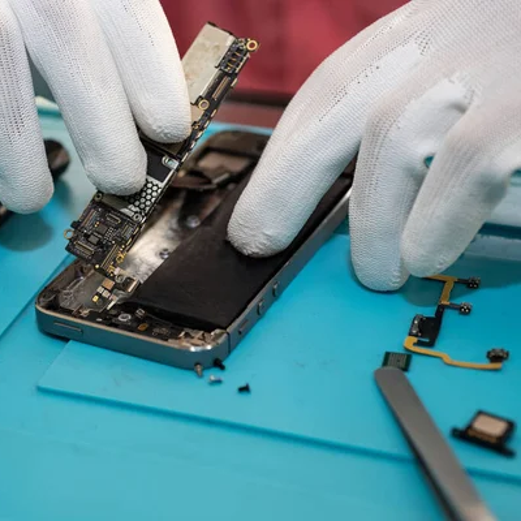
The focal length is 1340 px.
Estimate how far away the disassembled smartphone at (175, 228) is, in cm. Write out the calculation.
Edge pixels: (256, 41), (60, 337)
Actual size across the line of sight ≈ 10.4 cm
Size in the image = √((256 - 60)² + (337 - 41)²) = 355 px
Depth = focal length × actual size / size in the image = 1340 × 10.4 / 355 = 39.3 cm
